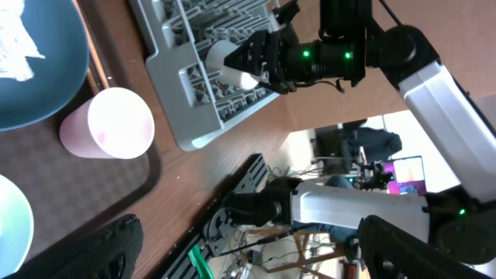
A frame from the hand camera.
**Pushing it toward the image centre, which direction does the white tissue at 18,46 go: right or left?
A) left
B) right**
B

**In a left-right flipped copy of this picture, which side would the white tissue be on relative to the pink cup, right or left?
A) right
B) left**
A

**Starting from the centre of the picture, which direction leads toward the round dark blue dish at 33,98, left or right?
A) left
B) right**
A

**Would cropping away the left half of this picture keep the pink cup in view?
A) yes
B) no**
B

